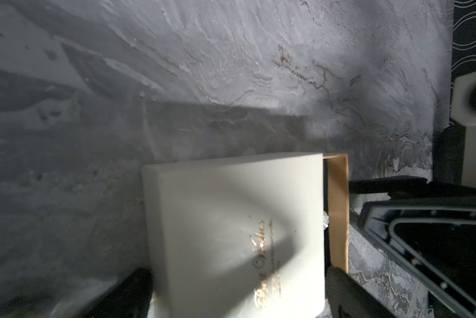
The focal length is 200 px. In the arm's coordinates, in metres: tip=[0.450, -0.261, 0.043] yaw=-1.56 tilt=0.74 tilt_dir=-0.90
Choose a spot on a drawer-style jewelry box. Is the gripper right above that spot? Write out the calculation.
Drawer-style jewelry box: at (222, 234)
Going straight down, the gripper lands at: (240, 280)
Error right in the image ≈ -0.013 m
Error up in the image ≈ 0.025 m
Image right, in the arm's axes = (cos(yaw), sin(yaw)) = (cos(-1.56), sin(-1.56)) = (0.011, -1.000)
Image up, in the arm's axes = (-sin(yaw), cos(yaw)) = (1.000, 0.011)
Move = error right × image right + error up × image up = -0.013 × (0.011, -1.000) + 0.025 × (1.000, 0.011) = (0.025, 0.013) m
New position = tip + move = (0.450, -0.261) + (0.025, 0.013) = (0.475, -0.248) m
Distance to move = √(0.025² + 0.013²) = 0.028 m
Lined up (within 0.02 m)? 0.028 ≥ 0.02, so no
